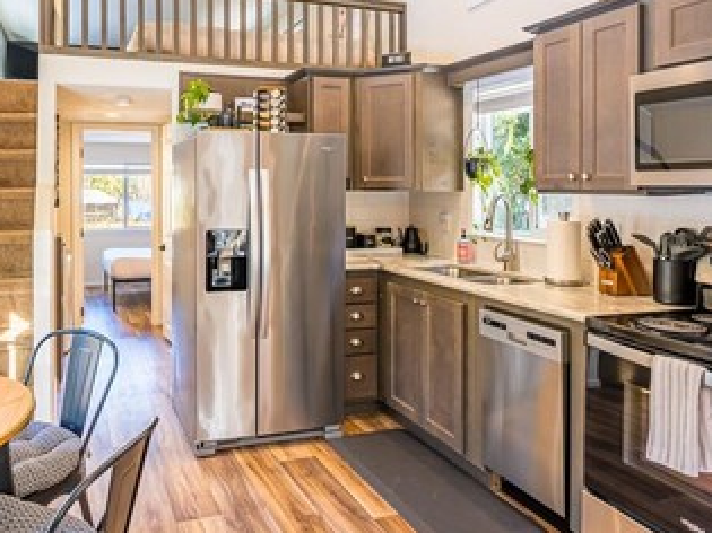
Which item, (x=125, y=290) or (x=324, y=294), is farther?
(x=125, y=290)

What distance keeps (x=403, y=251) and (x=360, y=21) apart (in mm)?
2127

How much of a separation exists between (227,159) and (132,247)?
21.0 feet

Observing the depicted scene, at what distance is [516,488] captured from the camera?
10.1ft

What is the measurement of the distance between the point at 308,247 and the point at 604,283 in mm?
1513

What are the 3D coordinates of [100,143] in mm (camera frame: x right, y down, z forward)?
(-4312, -2065, 8445)

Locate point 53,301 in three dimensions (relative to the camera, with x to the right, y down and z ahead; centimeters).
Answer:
(-218, 26, 367)

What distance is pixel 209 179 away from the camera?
10.1 feet

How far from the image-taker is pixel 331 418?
11.9ft

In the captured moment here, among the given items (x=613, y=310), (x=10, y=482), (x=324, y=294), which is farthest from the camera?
(x=324, y=294)

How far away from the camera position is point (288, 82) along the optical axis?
4.31 meters

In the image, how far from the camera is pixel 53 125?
3572 millimetres

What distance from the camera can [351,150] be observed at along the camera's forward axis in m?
4.15

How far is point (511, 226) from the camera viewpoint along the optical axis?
369cm

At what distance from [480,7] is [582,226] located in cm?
176

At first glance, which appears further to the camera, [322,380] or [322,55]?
[322,55]

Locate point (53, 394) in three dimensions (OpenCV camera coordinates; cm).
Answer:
(-217, 91, 373)

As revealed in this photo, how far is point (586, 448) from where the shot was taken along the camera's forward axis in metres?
2.50

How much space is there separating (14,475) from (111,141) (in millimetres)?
7850

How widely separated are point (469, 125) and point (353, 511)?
260 centimetres

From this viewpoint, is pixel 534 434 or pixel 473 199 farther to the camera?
pixel 473 199

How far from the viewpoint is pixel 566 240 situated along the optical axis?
315 centimetres

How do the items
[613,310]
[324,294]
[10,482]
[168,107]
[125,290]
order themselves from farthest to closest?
[125,290] > [168,107] > [324,294] > [613,310] > [10,482]
